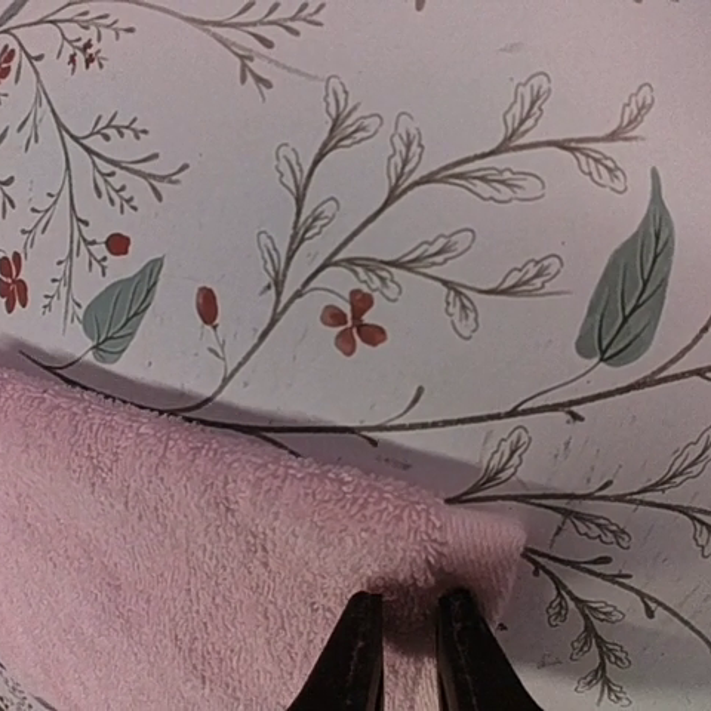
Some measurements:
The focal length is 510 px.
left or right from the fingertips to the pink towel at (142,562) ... left
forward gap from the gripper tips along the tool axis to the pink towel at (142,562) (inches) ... 0.6
